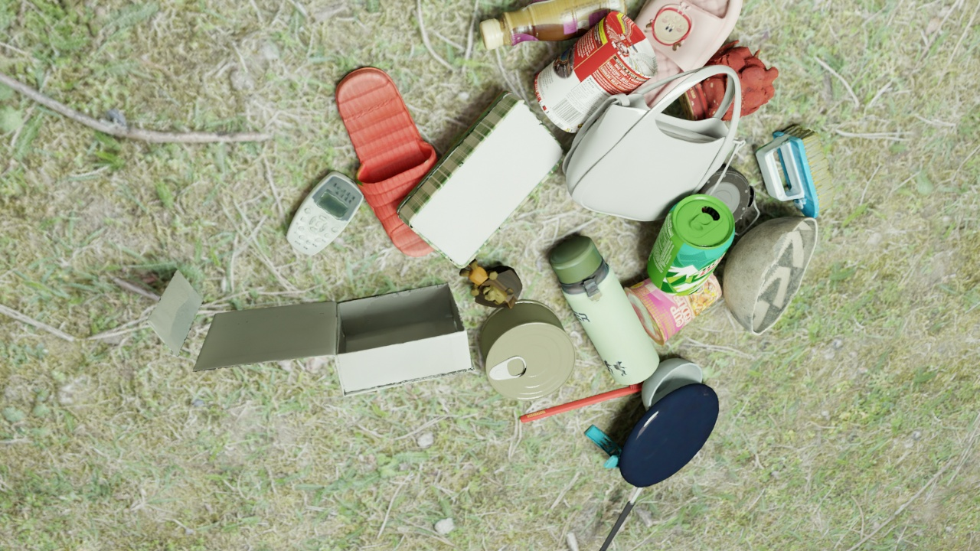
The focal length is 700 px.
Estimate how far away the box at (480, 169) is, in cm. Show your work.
Edges: (538, 119), (425, 241)
True span parallel to the image plane ≈ 20.5 cm
Span in the image = √((538 − 425)² + (241 − 119)²) = 166 px
Distance = focal length × true span ÷ span in the image = 700 × 20.5 ÷ 166 = 86.4 cm
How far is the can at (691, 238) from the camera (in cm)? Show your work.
Edges: (719, 199), (660, 289)
True span parallel to the image plane ≈ 13.8 cm
Span in the image = √((719 − 660)² + (289 − 199)²) = 108 px
Distance = focal length × true span ÷ span in the image = 700 × 13.8 ÷ 108 = 89.4 cm
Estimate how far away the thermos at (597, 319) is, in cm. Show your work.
Edges: (563, 239), (647, 379)
True span parallel to the image plane ≈ 22.9 cm
Span in the image = √((647 − 563)² + (379 − 239)²) = 163 px
Distance = focal length × true span ÷ span in the image = 700 × 22.9 ÷ 163 = 98.3 cm
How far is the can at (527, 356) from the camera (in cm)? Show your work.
Edges: (526, 299), (526, 400)
True span parallel to the image plane ≈ 14.3 cm
Span in the image = 400 − 299 = 101 px
Distance = focal length × true span ÷ span in the image = 700 × 14.3 ÷ 101 = 99.1 cm
